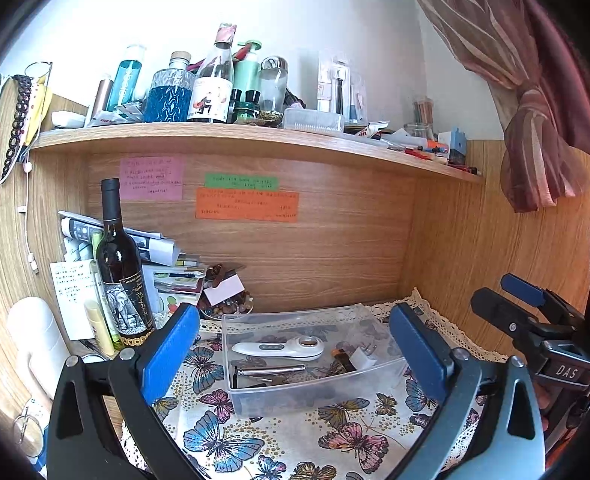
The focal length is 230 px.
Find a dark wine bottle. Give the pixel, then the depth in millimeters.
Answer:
(120,267), 239 millimeters

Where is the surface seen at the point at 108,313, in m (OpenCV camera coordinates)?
(-0.301, 0.119, 0.268)

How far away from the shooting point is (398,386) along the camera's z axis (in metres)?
0.292

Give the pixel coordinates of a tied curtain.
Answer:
[535,109]

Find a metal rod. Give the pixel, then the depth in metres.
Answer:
(274, 369), 0.315 metres

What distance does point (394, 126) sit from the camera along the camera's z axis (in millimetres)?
485

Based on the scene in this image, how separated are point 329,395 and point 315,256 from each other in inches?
12.48

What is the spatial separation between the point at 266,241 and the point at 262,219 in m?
0.049

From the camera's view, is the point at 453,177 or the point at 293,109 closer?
the point at 293,109

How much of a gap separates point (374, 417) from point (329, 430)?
69mm

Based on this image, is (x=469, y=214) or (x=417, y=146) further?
(x=469, y=214)

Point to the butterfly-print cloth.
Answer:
[295,444]

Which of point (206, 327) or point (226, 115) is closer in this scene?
point (226, 115)

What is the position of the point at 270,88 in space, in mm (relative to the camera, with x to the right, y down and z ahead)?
(-38, -233, 301)

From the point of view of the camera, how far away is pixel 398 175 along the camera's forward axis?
51.7 centimetres

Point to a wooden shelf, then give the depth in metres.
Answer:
(257, 137), 0.219 metres

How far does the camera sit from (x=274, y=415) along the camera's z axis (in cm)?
23.8

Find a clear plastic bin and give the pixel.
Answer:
(257,398)

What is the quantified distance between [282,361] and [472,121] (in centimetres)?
63.7

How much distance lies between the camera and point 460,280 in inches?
15.60

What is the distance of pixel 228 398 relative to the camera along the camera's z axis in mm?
254

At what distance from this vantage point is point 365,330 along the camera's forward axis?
0.418 metres

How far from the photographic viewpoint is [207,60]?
213mm
